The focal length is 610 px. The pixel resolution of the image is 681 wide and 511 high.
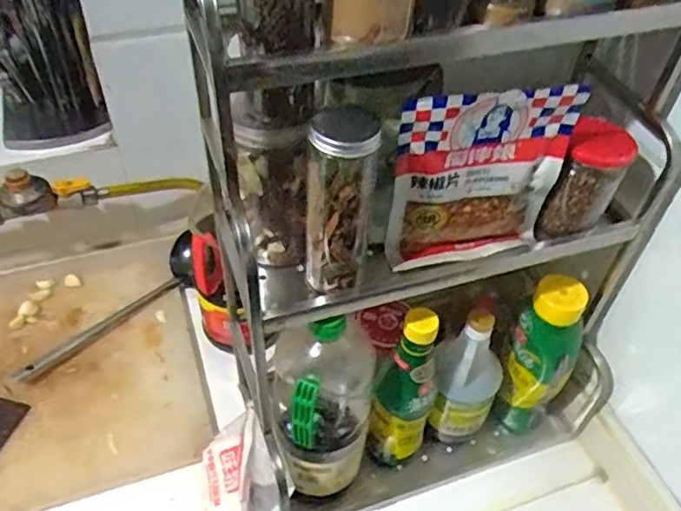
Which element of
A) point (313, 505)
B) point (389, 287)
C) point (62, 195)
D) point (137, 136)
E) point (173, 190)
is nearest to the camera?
point (389, 287)

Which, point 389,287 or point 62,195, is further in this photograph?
point 62,195

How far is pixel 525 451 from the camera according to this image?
0.794 meters

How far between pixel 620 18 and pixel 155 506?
692 mm

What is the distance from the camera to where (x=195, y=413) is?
0.774m

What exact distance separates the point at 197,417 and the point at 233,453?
0.093 m

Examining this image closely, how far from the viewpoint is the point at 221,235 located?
1.968 ft

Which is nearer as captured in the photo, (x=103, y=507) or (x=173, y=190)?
(x=103, y=507)

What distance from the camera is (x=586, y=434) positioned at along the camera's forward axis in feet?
2.607

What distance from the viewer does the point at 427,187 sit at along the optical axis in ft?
1.705

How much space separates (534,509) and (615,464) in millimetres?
122

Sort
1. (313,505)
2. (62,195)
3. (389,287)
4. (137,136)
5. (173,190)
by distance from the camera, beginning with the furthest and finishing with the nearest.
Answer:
(137,136)
(173,190)
(62,195)
(313,505)
(389,287)

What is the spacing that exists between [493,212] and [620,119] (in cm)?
19.9

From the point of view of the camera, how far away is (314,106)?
1.544 feet

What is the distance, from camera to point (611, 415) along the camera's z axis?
2.567 ft

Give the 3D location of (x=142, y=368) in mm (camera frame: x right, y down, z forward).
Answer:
(-267, 152, 823)

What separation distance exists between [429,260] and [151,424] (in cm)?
42.9

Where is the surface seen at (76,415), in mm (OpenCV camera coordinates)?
(-333, 202, 772)

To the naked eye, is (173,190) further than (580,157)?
Yes

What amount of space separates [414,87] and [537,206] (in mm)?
187

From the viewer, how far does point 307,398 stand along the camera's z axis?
569mm

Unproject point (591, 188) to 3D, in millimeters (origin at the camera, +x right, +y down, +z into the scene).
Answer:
(229, -62, 560)

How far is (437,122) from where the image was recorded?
0.471m
